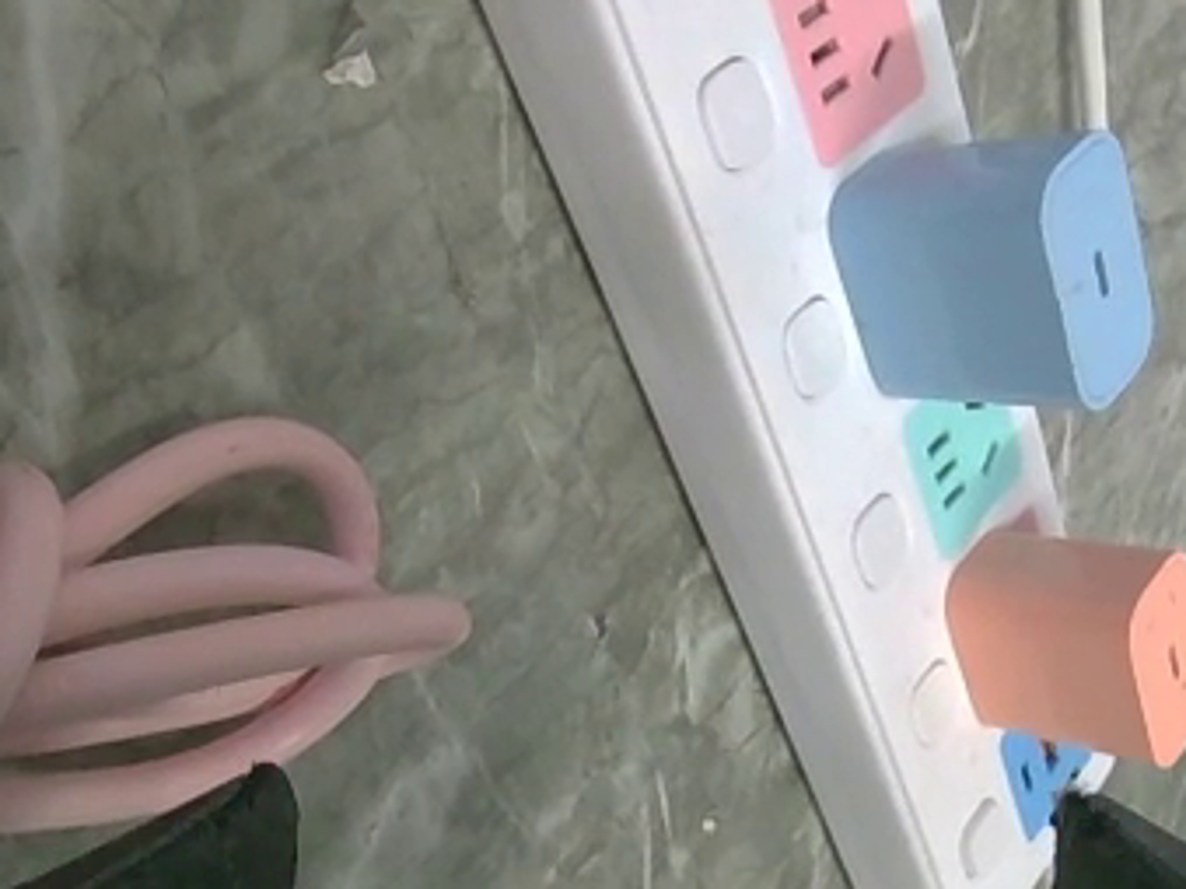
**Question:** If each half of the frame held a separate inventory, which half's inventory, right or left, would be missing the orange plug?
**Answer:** Left.

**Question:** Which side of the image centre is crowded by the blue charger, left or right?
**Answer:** Right.

